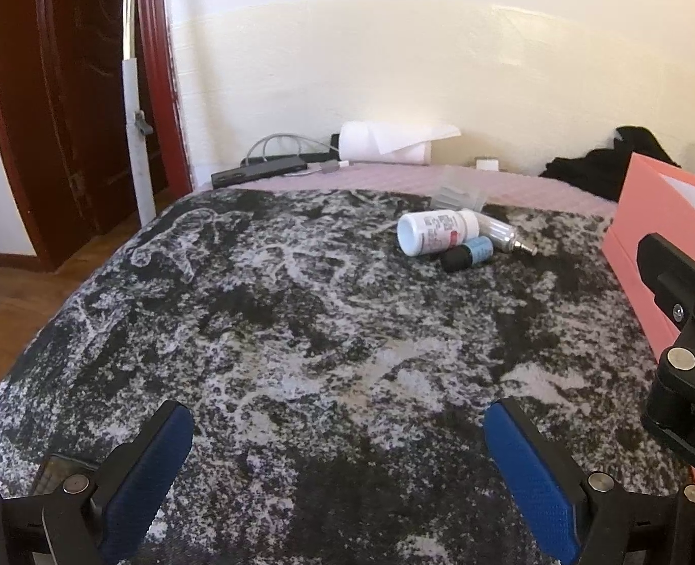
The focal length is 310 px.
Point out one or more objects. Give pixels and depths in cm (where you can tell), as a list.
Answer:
- black cap (464, 253): 32.8 cm
- white pill bottle (435, 231): 33.7 cm
- silver spray tube (506, 234): 34.0 cm
- pink box (643, 202)
- black-and-white mottled cloth (290, 330): 27.6 cm

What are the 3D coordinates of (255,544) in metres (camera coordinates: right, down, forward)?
(-0.048, 0.138, 0.146)

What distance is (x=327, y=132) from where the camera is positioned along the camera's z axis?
0.633m

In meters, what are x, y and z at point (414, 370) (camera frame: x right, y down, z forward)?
(0.047, 0.061, 0.241)

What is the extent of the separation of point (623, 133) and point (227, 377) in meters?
0.751

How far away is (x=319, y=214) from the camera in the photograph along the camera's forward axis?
1.404 feet

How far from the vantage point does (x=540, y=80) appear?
497 mm

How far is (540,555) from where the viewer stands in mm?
130

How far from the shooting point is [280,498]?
0.169 m

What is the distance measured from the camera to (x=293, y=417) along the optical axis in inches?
8.40

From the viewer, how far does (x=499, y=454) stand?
0.308ft

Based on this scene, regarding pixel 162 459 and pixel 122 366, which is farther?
pixel 122 366

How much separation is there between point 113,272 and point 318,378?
0.291 m

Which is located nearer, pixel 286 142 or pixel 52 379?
pixel 52 379

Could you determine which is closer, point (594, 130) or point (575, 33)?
point (575, 33)

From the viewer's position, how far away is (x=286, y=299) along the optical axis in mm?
305

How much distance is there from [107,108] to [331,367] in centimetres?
159.0

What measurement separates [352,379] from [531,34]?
0.637 m
